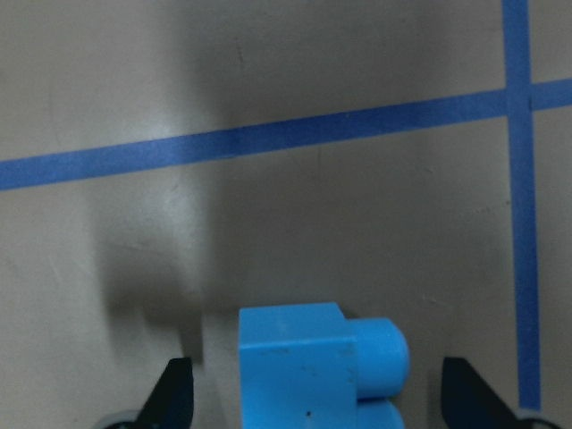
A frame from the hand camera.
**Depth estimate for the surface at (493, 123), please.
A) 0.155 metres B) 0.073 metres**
A) 0.155 metres

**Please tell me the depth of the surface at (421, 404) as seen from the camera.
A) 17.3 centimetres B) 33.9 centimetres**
A) 17.3 centimetres

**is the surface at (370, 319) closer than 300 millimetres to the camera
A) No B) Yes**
B) Yes

